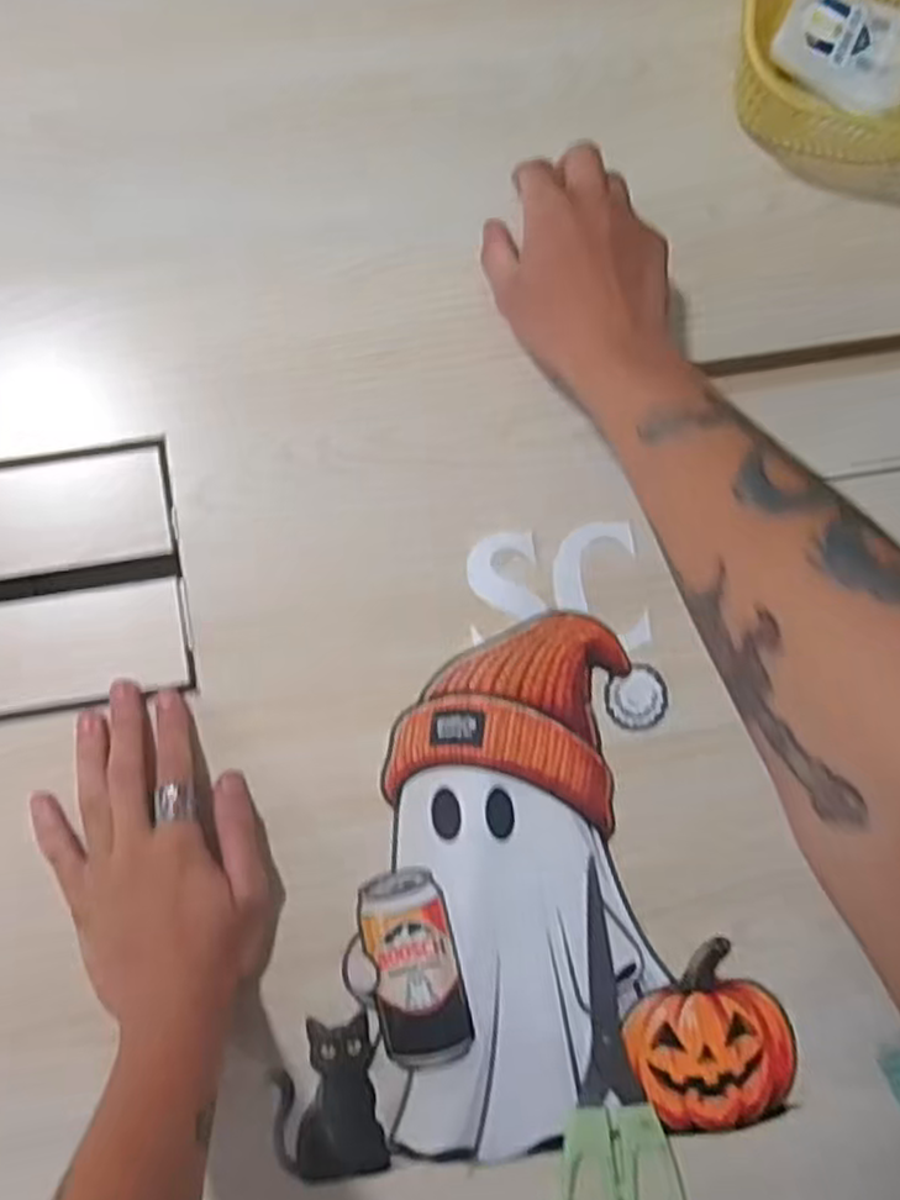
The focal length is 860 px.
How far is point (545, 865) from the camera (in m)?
0.48
